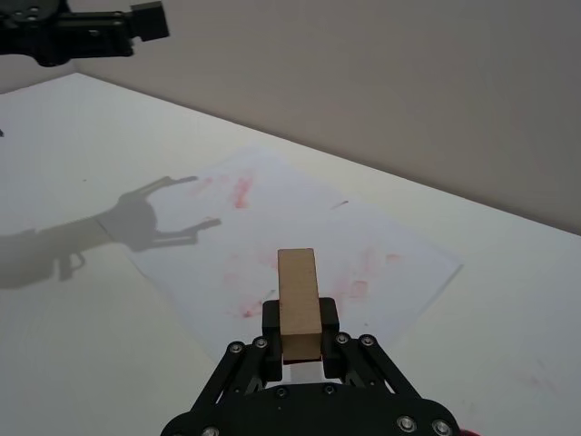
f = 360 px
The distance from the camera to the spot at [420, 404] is 104 millimeters.
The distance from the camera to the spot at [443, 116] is 353 millimeters.
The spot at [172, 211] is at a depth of 379 millimeters.
